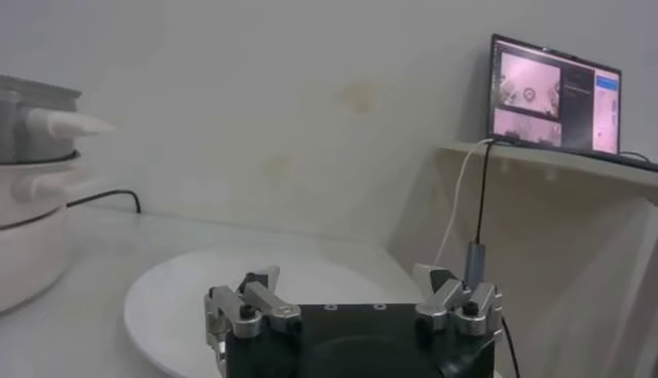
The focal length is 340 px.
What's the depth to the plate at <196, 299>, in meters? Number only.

0.402

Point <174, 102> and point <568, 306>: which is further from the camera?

point <568, 306>

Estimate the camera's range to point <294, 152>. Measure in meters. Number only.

0.729

